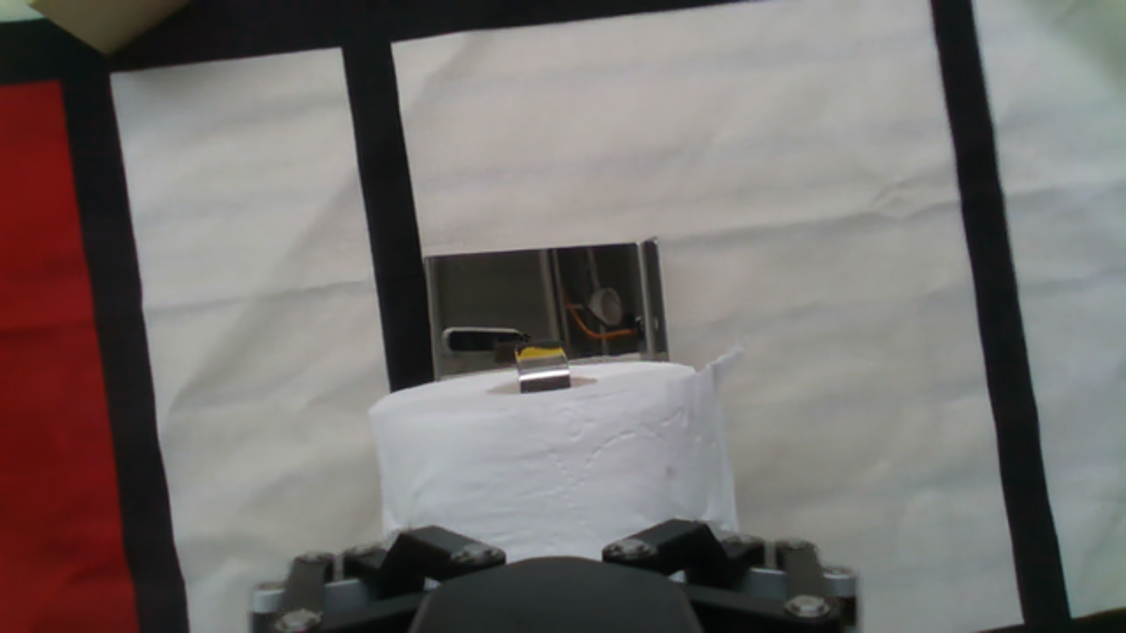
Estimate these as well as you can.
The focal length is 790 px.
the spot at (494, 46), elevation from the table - 0 millimetres
